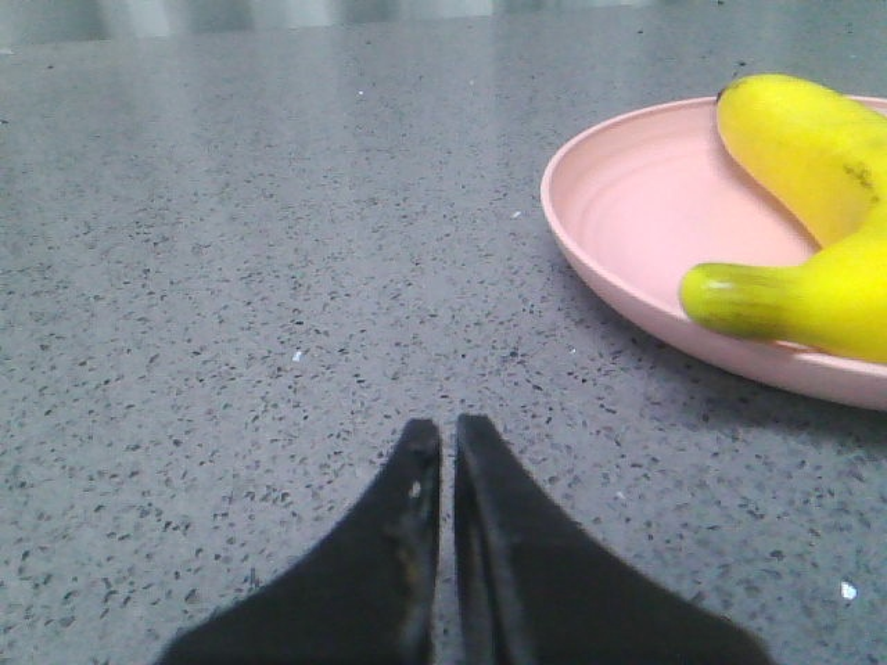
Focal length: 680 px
Relative to my gripper, is the banana @ (811,222) on the left or the right? Answer: Hmm, right.
What move in the gripper's own frame would carry the fingertips to the pink plate @ (624,236)? Answer: 7.3 centimetres right, 0.3 centimetres up and 16.1 centimetres forward from the fingertips.
Give the vertical distance between the gripper's pointing direction and the banana @ (811,222) in the hand-mounted camera view. Answer: Looks like 1.4 centimetres up.
How far is the banana @ (811,222) beyond where the jaws currently end, along the gripper axis? Answer: 13.7 centimetres in the pointing direction.
